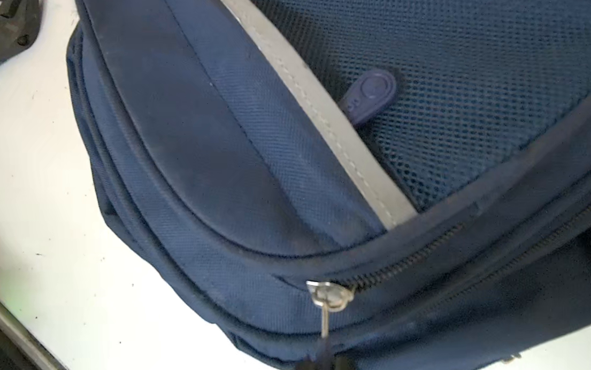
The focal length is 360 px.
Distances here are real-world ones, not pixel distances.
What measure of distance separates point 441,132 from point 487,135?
13 millimetres

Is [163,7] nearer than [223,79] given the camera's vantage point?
No

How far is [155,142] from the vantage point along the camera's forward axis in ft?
0.441

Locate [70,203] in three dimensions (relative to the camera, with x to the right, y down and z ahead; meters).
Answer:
(-0.202, 0.015, 0.343)

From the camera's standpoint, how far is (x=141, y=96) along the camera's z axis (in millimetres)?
146

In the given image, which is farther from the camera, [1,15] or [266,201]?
[1,15]

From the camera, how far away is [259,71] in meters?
0.128

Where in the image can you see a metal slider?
(330,294)

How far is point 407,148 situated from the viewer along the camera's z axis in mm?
108

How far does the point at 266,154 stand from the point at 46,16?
1.264 ft

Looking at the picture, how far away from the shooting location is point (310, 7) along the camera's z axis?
139mm

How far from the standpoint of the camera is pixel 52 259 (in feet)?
1.133

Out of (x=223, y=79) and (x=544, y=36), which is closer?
(x=544, y=36)

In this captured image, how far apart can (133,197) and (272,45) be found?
8.2 cm

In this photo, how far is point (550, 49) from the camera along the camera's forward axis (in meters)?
0.104

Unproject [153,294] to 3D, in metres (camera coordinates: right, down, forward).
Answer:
(-0.112, 0.081, 0.299)

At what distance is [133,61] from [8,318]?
1.075 feet

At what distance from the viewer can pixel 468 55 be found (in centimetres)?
11.1
